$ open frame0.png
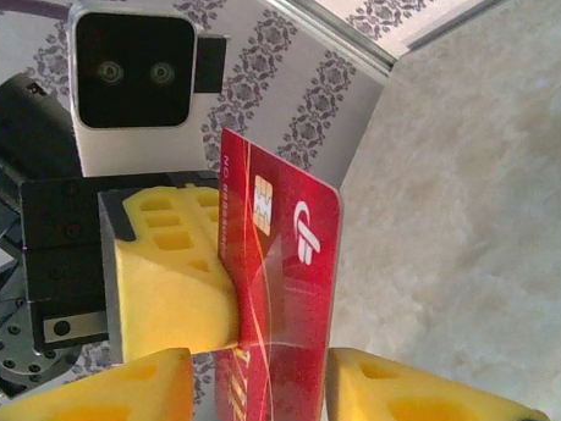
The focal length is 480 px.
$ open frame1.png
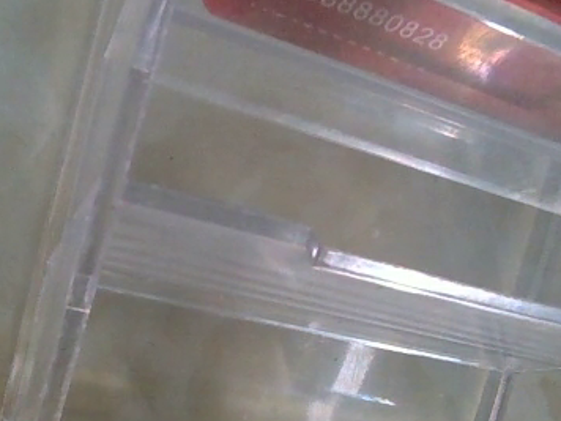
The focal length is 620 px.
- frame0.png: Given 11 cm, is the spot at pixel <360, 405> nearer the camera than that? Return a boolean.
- true
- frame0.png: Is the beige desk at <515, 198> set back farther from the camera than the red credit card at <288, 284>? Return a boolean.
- true
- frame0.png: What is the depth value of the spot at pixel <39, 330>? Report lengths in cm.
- 17.6 cm
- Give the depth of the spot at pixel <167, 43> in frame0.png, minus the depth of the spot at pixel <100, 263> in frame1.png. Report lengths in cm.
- 10.6 cm
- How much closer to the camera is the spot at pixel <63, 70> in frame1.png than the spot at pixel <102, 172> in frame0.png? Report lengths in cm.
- 8.0 cm
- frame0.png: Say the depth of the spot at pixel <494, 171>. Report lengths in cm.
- 47.6 cm
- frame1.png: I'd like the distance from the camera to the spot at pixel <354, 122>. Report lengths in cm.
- 12.1 cm
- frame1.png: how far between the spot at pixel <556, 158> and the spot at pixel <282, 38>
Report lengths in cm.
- 5.5 cm
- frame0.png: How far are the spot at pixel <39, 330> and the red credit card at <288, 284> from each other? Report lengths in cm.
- 12.8 cm
